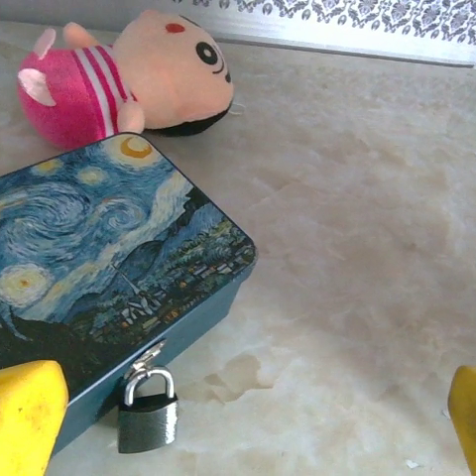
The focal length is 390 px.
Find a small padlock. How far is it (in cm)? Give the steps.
Location: (147, 418)
Edge pixels: (119, 410), (177, 410)
Size in pixels = 177 − 119 = 58 px
True size ≈ 3.1 cm
Depth = focal length × true size ÷ size in pixels = 390 × 3.1 ÷ 58 = 20.8 cm
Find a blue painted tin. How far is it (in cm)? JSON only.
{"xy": [87, 257], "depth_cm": 20.0}
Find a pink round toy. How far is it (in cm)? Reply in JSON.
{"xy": [163, 79], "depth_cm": 31.1}
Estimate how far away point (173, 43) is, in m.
0.314
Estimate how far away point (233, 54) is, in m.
0.501
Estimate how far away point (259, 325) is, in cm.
28.6
